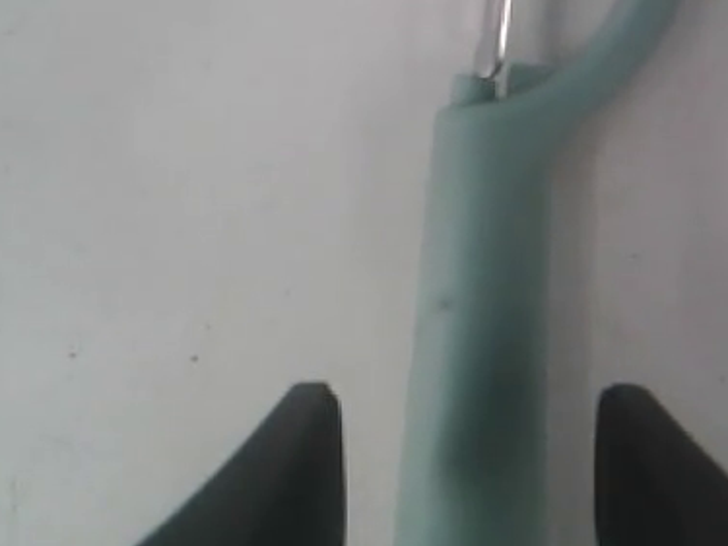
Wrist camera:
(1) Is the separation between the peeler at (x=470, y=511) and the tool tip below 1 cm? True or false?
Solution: false
